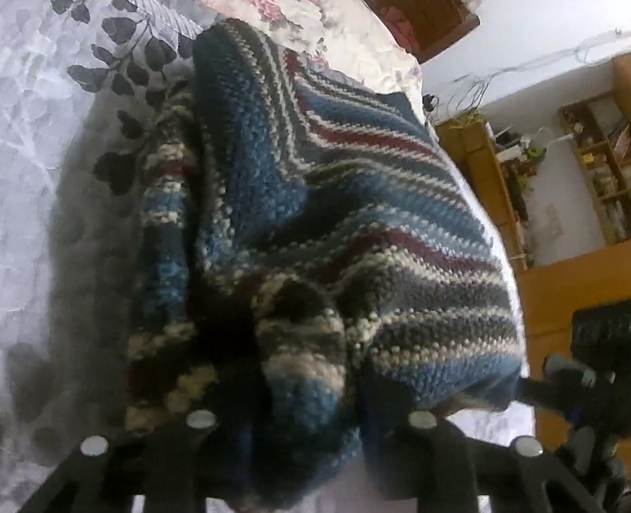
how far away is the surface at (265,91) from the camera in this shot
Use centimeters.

Estimated at 15.1 cm.

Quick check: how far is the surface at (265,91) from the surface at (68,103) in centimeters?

About 10.5 cm, straight-line.

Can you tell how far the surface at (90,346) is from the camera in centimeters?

It's 12.0 cm away.

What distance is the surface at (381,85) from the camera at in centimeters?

I'd say 120.0 cm.

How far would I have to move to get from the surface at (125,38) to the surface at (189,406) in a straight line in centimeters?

It comes to 23.8 cm.

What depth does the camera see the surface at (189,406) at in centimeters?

Estimated at 10.3 cm.

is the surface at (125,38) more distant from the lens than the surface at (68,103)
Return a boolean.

True

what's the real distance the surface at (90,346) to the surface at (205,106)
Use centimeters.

Somewhere around 11.3 cm.

